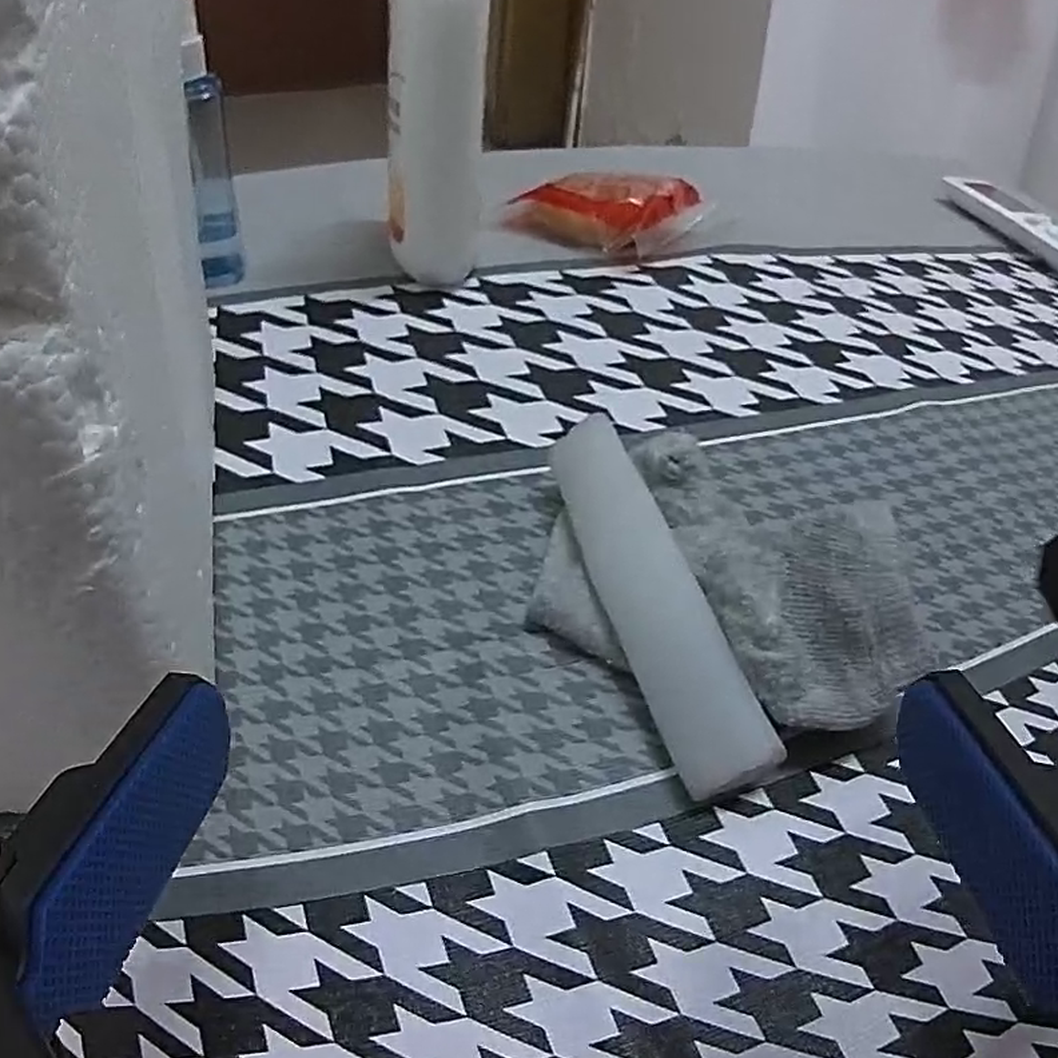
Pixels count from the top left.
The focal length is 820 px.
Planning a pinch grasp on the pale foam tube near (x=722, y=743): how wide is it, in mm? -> Approx. 22 millimetres
